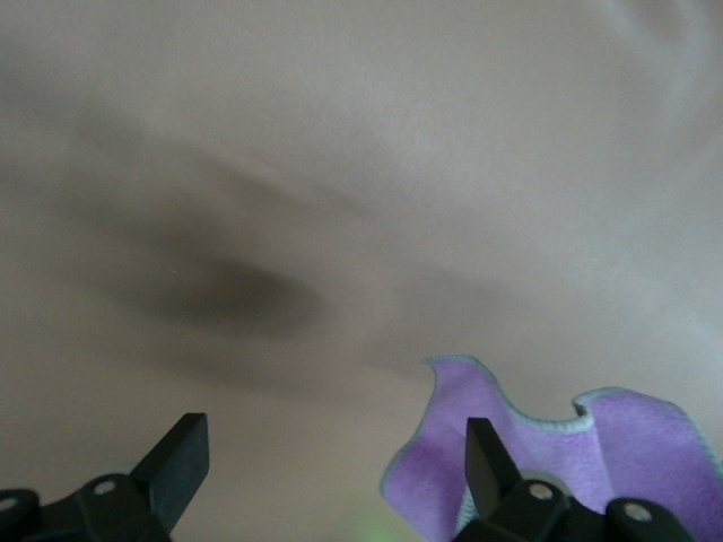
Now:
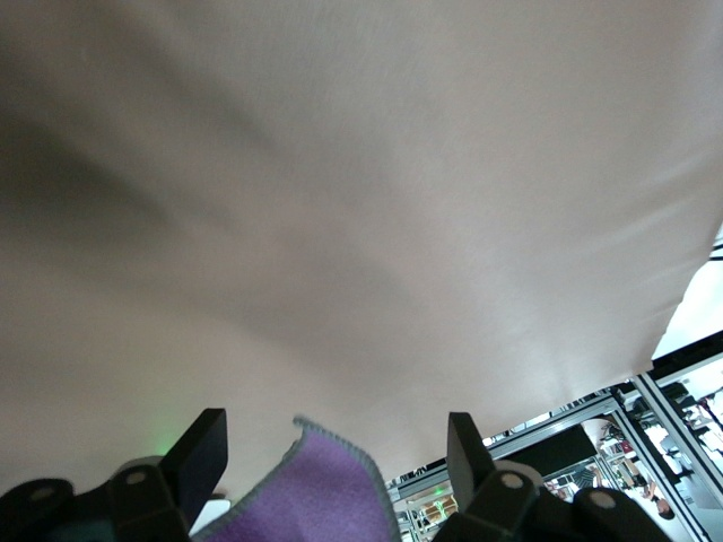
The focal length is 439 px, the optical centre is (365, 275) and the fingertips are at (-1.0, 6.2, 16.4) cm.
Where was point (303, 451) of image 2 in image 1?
[439, 383]
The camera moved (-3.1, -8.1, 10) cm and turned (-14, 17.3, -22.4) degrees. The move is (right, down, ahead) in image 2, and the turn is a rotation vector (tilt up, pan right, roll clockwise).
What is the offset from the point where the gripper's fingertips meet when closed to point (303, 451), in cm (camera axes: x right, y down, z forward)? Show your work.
Match in image 1: (439, 383)
Lens distortion: small
With the camera's turn undone = (439, 383) rotated by (14, -17.3, 22.4) degrees = (283, 270)
Disparity in y = 270 - 451 = -181 px
Pixels from centre = 270 - 275 = -5 px
Depth = (focal length * move down - pixels from centre * move ahead) / disparity = (439 * (-8.1) - (-5) * 10) / (-181) = (-3555.9 - (-50)) / (-181) = -3505.9 / (-181) = 19.4 cm
Right of the camera = (x - centre x) * depth / focal length = (303 - 365) * 19.4 / 439 = -2.7 cm
Down from the camera = (y - centre y) * depth / focal length = (451 - 275) * 19.4 / 439 = 7.8 cm
From the fingertips = (right, down, depth) - fingertips = (-2.7, 7.8, 19.4) - (-1.0, 6.2, 16.4) = (-1.7, 1.6, 3.0) cm
Between the fingers? no
